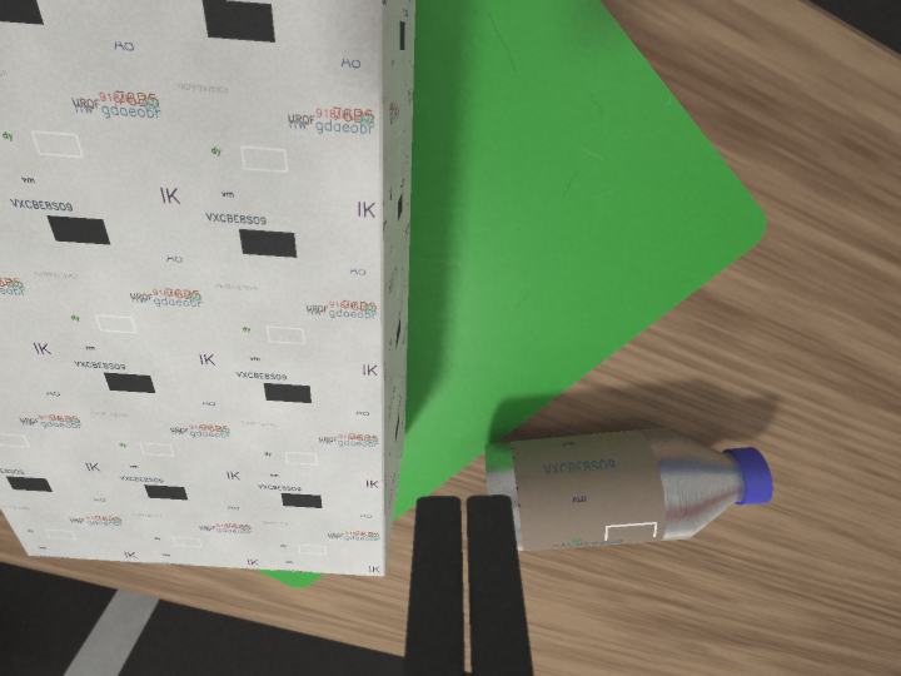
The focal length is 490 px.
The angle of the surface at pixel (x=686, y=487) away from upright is 47°.
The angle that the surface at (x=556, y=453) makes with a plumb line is 1°.
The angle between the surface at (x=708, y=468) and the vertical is 24°.
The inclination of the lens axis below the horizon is 59°.
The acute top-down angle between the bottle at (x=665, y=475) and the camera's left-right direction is 8°.
